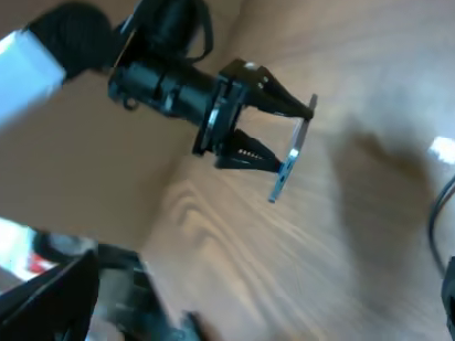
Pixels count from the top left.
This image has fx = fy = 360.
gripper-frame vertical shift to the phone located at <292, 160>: 8.1 cm down
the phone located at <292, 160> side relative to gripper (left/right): right
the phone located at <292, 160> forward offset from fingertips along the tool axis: 22.0 cm
